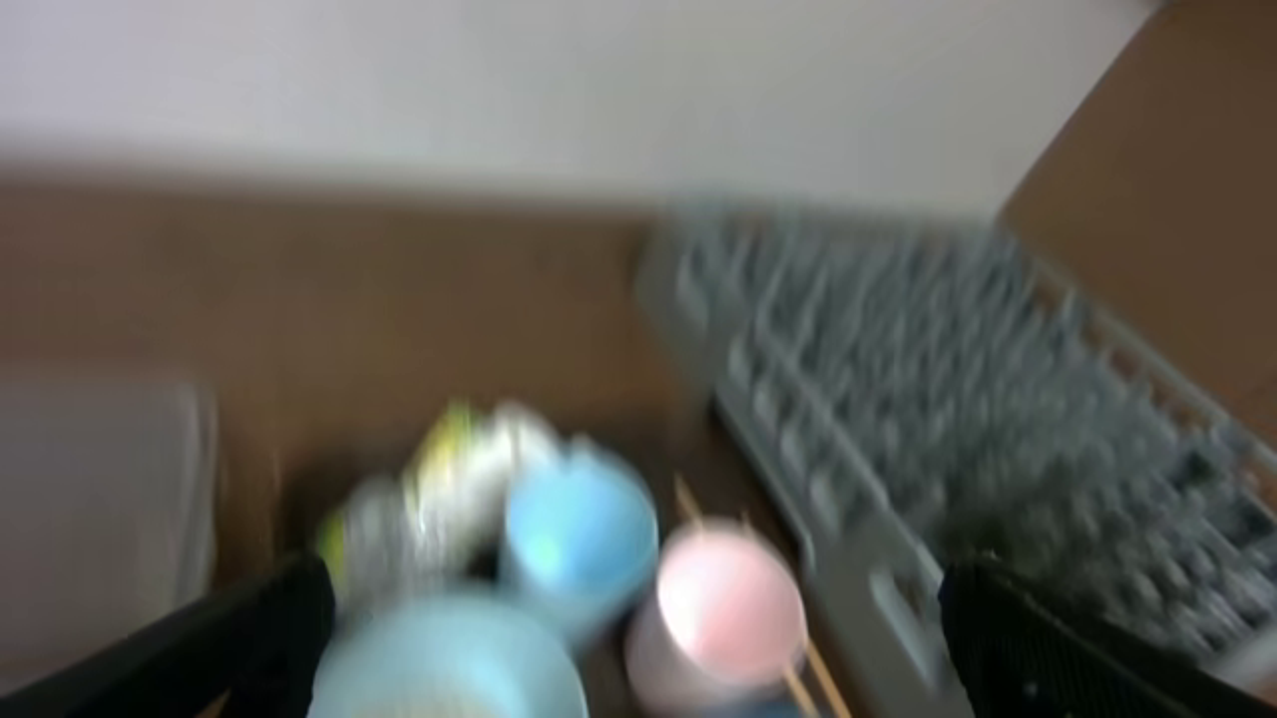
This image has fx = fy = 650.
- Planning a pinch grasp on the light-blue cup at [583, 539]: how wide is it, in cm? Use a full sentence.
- The physical width of the light-blue cup at [583, 539] comes out to 8.5 centimeters.
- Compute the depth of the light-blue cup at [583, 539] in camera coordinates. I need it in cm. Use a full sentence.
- Judging by eye, the light-blue cup at [583, 539] is 35.3 centimeters from the camera.
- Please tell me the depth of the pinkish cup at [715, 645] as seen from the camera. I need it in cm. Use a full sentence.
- The distance from the camera to the pinkish cup at [715, 645] is 31.6 centimeters.
